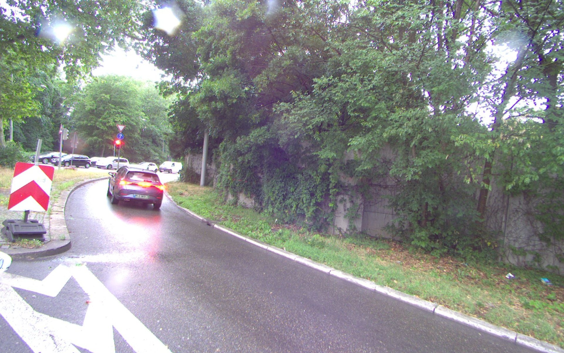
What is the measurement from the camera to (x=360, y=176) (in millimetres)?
8096

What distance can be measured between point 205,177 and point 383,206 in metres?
15.5

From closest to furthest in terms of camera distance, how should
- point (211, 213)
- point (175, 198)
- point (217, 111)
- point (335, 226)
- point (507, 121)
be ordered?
point (507, 121) → point (335, 226) → point (217, 111) → point (211, 213) → point (175, 198)

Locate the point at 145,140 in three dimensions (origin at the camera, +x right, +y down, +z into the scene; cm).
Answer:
(-2999, -917, 6303)

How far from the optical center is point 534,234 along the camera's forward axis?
721 cm

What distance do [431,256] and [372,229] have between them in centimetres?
266

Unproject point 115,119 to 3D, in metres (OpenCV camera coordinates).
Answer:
(-30.20, -11.13, 52.10)

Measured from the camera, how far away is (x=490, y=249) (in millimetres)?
7460

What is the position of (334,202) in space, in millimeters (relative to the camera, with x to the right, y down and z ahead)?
(1670, 578, 9464)

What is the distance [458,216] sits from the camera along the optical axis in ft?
24.3

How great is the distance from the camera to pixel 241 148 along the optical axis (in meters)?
9.14

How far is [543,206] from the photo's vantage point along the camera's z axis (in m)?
6.42

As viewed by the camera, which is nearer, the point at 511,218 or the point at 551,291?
the point at 551,291

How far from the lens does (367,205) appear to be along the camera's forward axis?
33.4 ft

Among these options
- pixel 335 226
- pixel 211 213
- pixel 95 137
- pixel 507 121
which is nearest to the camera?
pixel 507 121

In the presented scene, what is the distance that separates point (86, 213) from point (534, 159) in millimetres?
11061

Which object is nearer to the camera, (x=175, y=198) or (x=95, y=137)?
(x=175, y=198)

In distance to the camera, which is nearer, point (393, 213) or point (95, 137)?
point (393, 213)

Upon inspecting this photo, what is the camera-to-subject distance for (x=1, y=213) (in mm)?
6207

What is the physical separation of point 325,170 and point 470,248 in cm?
413

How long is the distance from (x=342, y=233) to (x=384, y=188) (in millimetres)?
2281

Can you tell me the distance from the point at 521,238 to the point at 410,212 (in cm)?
261

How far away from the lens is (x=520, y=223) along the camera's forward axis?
24.0 feet
